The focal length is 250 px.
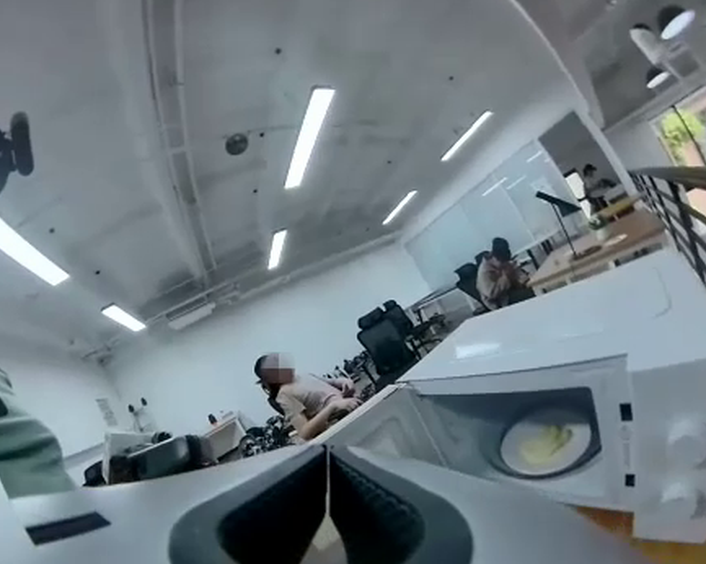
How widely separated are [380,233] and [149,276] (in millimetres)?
5378

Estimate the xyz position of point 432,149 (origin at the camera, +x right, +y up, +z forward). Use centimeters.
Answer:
(178.6, 300.6, 531.4)

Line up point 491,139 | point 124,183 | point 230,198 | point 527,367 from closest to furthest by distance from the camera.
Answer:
point 527,367, point 124,183, point 230,198, point 491,139

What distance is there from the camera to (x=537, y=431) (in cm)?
33.3

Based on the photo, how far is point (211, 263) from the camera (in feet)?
14.592

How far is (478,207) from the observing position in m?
5.233

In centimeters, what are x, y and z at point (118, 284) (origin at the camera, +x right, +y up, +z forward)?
(-371.4, 13.3, 300.2)

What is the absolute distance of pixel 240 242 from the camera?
458.2cm

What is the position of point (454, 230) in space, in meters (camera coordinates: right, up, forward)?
(2.418, 1.275, 5.854)

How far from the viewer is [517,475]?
0.898ft

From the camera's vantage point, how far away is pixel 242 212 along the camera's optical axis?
12.692ft

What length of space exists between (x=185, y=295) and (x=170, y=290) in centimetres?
34.1

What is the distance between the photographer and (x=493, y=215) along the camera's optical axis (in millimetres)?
5020

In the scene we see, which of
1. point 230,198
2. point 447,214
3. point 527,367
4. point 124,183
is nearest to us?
point 527,367

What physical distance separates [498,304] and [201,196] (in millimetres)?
3843

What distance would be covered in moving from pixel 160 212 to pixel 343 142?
2.870 m

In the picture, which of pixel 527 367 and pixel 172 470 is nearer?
pixel 172 470

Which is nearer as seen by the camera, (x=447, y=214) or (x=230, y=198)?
(x=230, y=198)

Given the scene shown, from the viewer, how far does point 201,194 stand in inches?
116.93

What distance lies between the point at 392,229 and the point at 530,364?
6866 millimetres

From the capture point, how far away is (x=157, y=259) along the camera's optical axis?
3296mm

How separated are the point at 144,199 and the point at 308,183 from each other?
2.659 meters

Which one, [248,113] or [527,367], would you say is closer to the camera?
[527,367]
